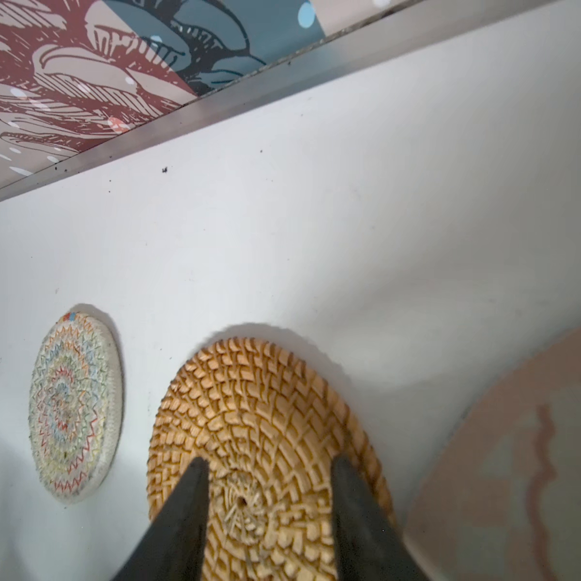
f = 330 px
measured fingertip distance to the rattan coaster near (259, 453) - 20 millimeters
